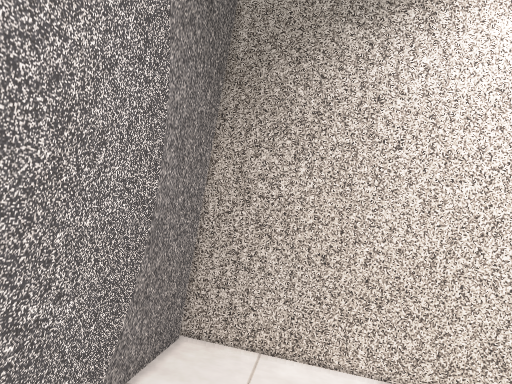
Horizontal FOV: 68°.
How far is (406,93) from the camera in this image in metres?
1.724

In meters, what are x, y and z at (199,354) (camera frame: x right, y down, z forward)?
(-0.239, 0.688, 1.597)

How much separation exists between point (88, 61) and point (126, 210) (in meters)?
0.425

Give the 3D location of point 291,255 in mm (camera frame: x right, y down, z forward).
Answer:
(164, 293, 1739)

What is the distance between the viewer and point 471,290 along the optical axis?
1.614 meters

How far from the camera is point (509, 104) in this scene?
1655mm

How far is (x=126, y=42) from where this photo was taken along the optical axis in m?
0.944

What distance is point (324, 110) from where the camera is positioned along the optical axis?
5.820 feet

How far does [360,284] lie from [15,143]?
1.445 metres

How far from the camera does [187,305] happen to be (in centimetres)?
179.2

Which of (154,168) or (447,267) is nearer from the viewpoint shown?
(154,168)

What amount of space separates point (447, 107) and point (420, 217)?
51.0 centimetres

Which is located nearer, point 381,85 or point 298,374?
point 298,374

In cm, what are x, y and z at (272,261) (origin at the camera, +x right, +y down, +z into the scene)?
(7.7, 32.3, 175.0)

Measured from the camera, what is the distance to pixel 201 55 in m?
1.471

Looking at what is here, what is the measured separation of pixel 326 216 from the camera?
1.731 meters

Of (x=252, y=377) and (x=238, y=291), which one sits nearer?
(x=252, y=377)

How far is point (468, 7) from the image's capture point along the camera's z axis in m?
1.716

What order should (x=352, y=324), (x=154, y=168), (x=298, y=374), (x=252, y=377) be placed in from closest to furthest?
1. (x=154, y=168)
2. (x=252, y=377)
3. (x=298, y=374)
4. (x=352, y=324)

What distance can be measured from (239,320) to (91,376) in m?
0.818

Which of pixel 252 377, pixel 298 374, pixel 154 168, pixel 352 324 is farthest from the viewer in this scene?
pixel 352 324

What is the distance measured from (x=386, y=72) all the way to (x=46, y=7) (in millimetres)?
1468

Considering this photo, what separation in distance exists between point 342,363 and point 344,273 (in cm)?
39.3
